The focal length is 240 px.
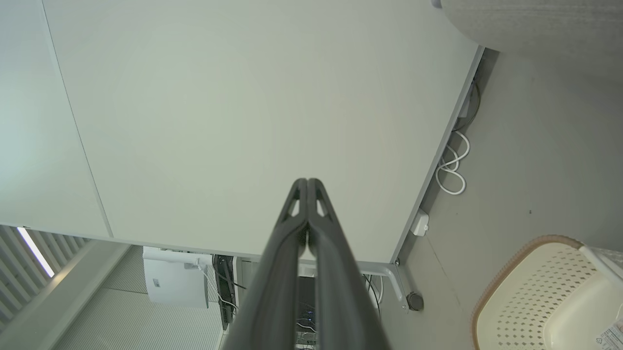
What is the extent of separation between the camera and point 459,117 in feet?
2.523

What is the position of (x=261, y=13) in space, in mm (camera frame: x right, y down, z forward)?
(-119, -394, 577)

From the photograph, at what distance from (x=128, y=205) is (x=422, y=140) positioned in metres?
1.060

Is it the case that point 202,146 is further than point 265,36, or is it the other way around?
point 202,146

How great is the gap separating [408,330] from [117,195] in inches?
48.77

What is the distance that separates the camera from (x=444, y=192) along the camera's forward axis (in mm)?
820

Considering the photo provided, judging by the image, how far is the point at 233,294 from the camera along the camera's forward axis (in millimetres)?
1158

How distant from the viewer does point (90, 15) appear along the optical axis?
56.6cm

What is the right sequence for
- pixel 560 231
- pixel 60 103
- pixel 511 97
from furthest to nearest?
pixel 60 103, pixel 511 97, pixel 560 231

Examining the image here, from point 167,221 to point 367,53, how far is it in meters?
0.909

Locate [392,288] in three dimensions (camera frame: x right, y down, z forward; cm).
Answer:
(39.9, 55.6, 112.0)

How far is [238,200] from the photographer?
85.3 centimetres

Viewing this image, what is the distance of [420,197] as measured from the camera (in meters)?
0.841

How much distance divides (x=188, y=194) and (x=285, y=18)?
0.646 meters

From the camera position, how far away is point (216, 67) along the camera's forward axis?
0.637 metres

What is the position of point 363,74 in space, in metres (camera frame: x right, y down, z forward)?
(0.149, -0.271, 0.645)

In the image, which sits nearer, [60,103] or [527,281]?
[527,281]

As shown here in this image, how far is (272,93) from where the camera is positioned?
0.670 m

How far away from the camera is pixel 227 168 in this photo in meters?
0.788

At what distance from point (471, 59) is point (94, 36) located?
100.7cm

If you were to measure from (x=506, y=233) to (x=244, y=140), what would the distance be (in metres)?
0.747

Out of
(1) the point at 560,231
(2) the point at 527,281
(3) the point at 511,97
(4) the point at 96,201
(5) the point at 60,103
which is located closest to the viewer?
(2) the point at 527,281

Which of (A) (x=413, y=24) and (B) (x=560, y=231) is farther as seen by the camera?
(A) (x=413, y=24)
